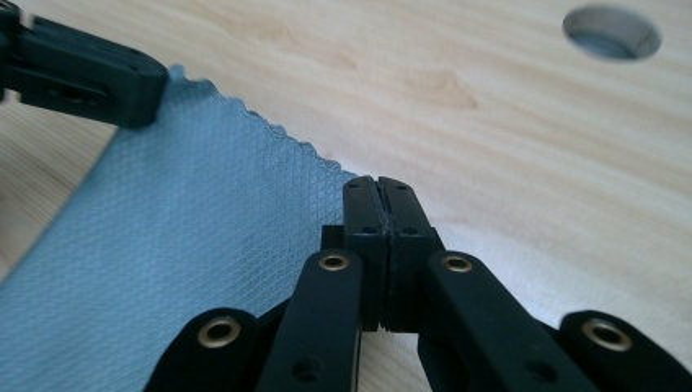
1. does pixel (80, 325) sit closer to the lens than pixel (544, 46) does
yes
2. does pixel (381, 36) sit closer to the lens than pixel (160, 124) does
no
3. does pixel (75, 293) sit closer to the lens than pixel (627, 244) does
yes
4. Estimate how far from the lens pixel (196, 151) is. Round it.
5 inches
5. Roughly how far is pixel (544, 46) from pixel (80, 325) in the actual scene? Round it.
10 inches
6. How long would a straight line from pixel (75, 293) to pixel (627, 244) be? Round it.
8 inches
